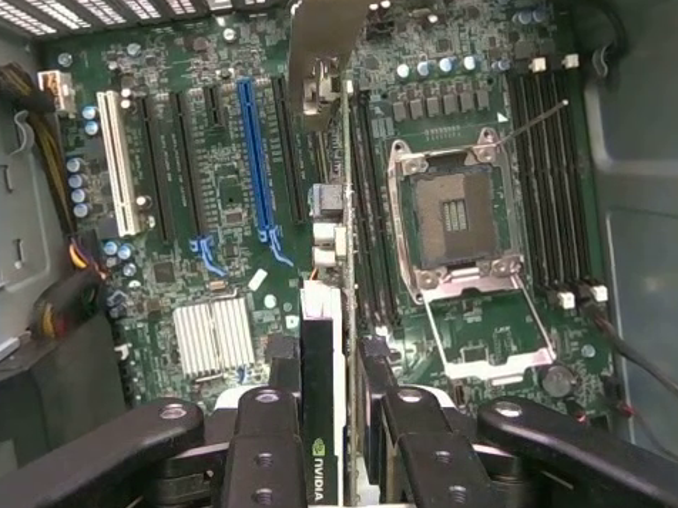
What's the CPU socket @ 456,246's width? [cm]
7.6 cm

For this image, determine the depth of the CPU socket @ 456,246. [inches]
13.6 in

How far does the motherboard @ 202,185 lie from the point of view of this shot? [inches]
13.4 in

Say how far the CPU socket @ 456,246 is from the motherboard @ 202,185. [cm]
16.0 cm

